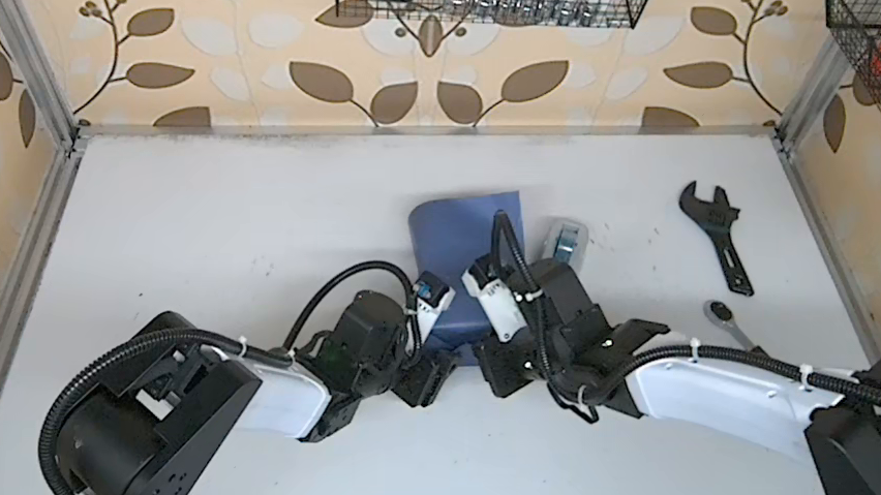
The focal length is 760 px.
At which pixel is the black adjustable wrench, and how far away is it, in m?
(717, 215), 1.107 m
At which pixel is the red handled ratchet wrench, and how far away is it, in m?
(715, 309), 1.004 m
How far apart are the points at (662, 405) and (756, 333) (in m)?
0.450
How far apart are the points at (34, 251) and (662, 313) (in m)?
0.905
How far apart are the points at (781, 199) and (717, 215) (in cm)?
12.2
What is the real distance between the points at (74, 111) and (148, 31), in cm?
23.2
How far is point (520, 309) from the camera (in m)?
0.735
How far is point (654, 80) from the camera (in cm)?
118.7
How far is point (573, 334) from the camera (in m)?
0.712
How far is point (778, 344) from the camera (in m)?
0.980
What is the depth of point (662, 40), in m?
1.128
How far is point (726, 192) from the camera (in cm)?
113.5
